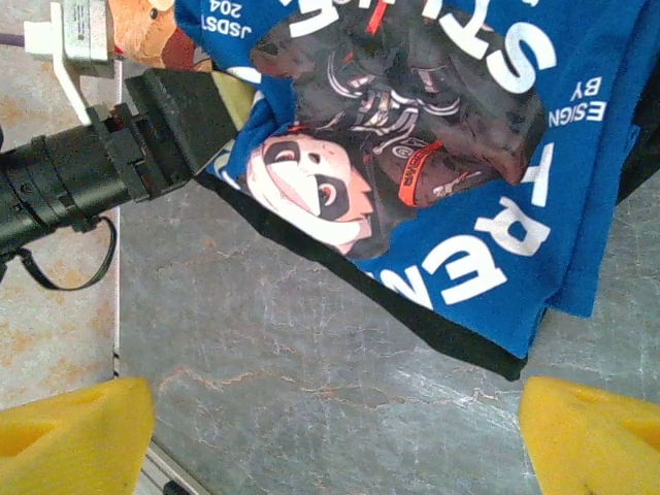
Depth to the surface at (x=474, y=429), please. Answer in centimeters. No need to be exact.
~26 cm.
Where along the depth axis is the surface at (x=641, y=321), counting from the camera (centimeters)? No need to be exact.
~20 cm.
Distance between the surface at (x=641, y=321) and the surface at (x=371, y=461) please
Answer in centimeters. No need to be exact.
~21 cm.
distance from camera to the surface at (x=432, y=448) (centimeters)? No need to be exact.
~27 cm.
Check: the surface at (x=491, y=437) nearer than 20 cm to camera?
Nope.
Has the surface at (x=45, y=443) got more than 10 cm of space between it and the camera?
Nope.
